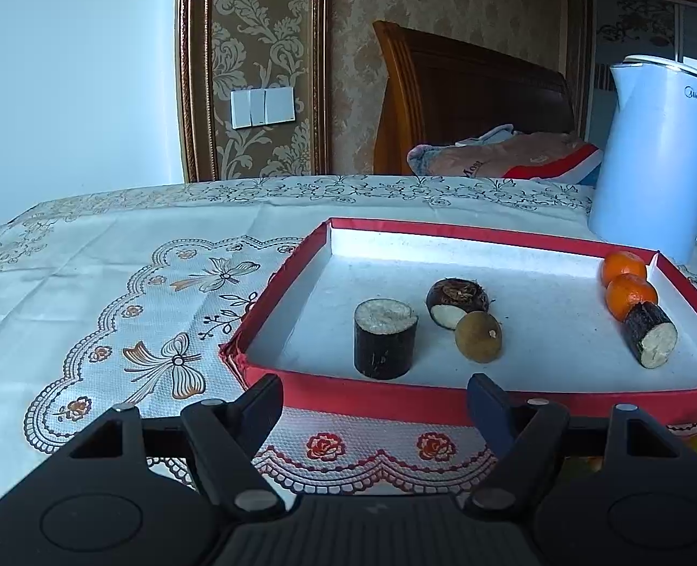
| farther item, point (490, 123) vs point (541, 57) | point (541, 57) |
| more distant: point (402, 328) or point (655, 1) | point (655, 1) |
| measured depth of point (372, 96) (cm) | 118.4 |
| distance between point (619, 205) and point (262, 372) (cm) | 42.1 |
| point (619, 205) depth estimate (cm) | 38.2 |
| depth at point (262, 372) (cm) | 18.5 |
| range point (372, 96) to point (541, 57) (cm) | 152.7 |
